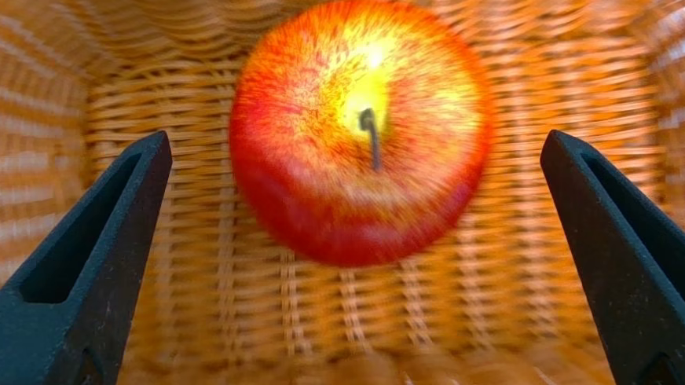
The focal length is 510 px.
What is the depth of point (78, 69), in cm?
19.5
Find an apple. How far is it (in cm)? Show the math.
Location: (360, 118)
Edges: (228, 133), (489, 133)
Apparent size = 489 - 228 = 261 px
Real size ≈ 7.0 cm
Distance from the camera = focal length * real size / apparent size = 510 * 7.0 / 261 = 13.7 cm
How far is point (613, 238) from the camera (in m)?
0.091
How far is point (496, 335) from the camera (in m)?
0.193
